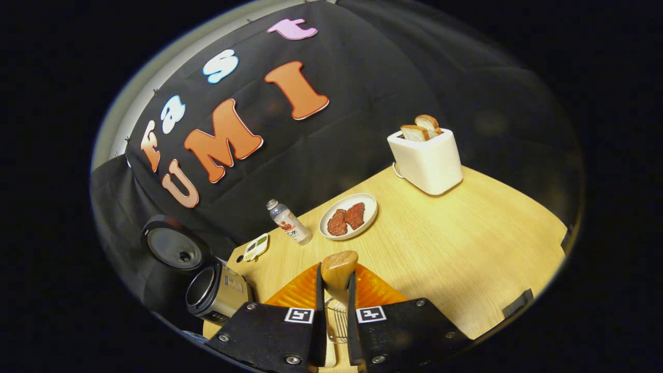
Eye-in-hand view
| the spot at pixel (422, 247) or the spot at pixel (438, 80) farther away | The spot at pixel (438, 80). |
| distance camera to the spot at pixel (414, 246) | 0.304 meters. |
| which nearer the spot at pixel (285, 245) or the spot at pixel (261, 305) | The spot at pixel (261, 305). |
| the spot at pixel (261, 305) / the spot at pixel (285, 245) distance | 0.564 meters. |
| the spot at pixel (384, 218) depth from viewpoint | 0.438 meters. |
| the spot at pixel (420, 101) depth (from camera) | 0.583 meters. |
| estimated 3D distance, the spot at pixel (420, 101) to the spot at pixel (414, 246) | 0.695 meters. |
